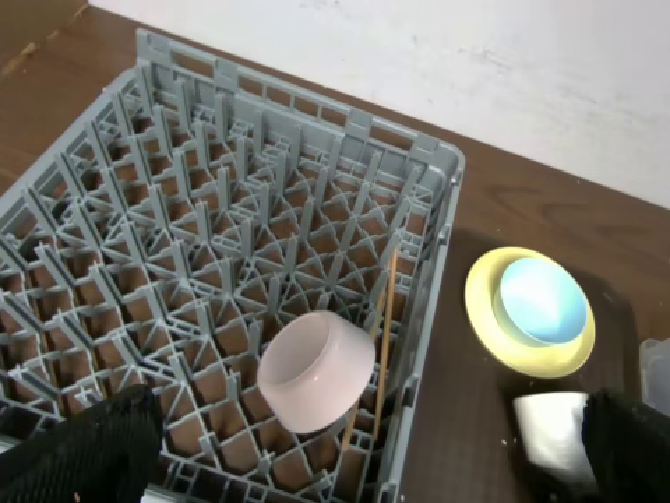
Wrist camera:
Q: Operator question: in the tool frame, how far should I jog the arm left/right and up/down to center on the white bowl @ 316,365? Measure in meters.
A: left by 0.044, then down by 0.191
